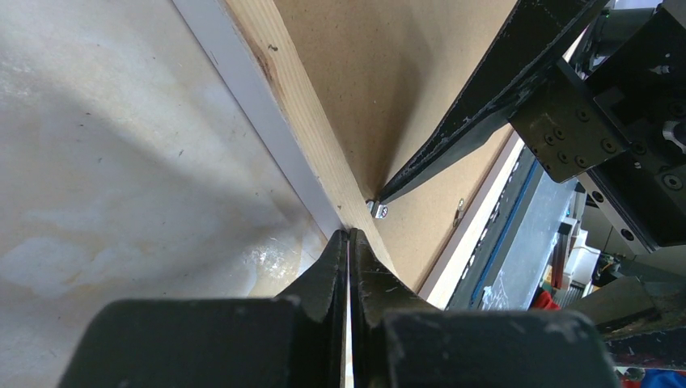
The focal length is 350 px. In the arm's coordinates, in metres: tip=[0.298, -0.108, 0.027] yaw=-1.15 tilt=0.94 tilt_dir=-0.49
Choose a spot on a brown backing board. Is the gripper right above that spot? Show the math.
Brown backing board: at (391, 52)
Going straight down, the gripper lands at: (318, 226)
Offset right in the image ≈ 0.041 m
Offset up in the image ≈ 0.076 m
Image right, in the arm's axes = (cos(yaw), sin(yaw)) = (cos(-1.15), sin(-1.15)) = (0.408, -0.913)
Image up, in the arm's axes = (-sin(yaw), cos(yaw)) = (0.913, 0.408)
Move = offset right × image right + offset up × image up = 0.041 × (0.408, -0.913) + 0.076 × (0.913, 0.408) = (0.086, -0.006) m
Target = tip + move = (0.298, -0.108) + (0.086, -0.006) = (0.384, -0.114) m
Length of the move = √(0.086² + (-0.006)²) = 0.086 m
Lined up (within 0.02 m)? 0.086 ≥ 0.02, so no
